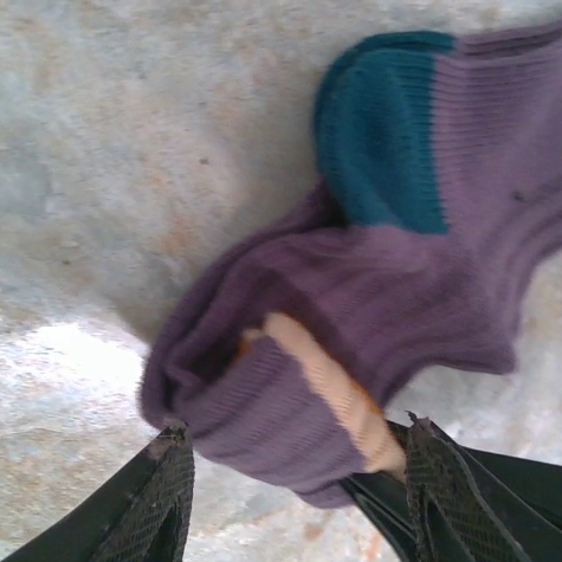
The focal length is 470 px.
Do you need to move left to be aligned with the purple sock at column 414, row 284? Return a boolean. False
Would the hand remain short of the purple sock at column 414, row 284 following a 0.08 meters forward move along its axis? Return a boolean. False
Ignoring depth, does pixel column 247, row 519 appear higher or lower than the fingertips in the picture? Lower
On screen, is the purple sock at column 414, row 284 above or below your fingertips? Above
